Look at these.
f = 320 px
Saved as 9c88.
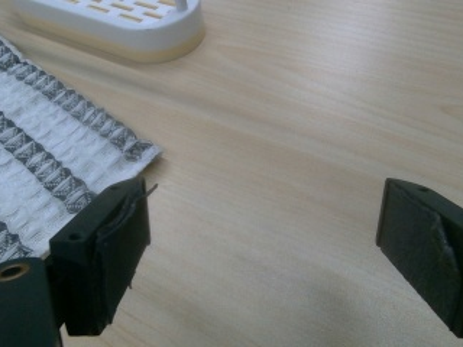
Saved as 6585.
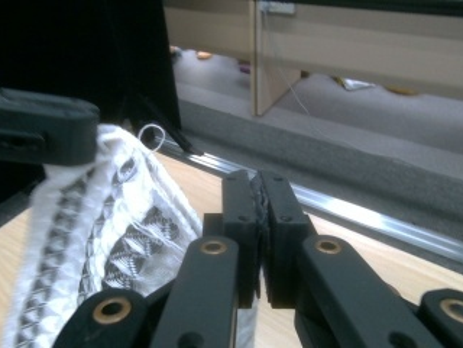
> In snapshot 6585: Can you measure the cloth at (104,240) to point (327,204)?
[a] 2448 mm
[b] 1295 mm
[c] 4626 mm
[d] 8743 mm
b
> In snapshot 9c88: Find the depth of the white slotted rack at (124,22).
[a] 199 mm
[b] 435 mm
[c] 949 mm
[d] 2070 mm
a
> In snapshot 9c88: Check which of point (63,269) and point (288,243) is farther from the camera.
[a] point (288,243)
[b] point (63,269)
a
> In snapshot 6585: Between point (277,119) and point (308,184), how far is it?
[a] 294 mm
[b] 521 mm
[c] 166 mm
b
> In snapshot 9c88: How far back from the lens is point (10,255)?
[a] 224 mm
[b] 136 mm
b
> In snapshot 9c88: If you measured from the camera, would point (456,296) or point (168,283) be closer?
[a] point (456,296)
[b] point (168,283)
a
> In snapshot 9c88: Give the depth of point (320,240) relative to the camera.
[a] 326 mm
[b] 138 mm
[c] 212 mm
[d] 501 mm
b
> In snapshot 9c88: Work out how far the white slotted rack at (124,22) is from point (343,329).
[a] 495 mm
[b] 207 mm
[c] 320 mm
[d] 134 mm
b
